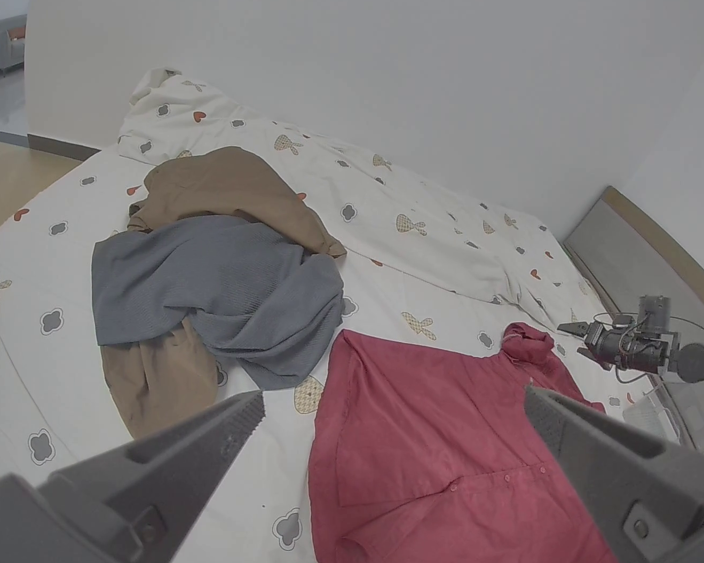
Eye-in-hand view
Query: depth of pixel <273, 490>
I need it in centimeters.
Result: It's 28.3cm away.
Query: Where along the depth axis is pixel <354, 327>, counting from the camera? I need it in centimeters.
Result: Roughly 49.7cm from the viewpoint.
Query: From this vantage point, how far off is pixel <399, 163>? I need it in centimeters.
Result: 98.7cm from the camera.
Query: What's the spatial distance between pixel <399, 163> and pixel <432, 149>? I need it in centimeters.
Result: Estimated: 13.8cm.
Query: Is pixel <408, 153> less than 60cm from the camera? (yes/no)
Result: no
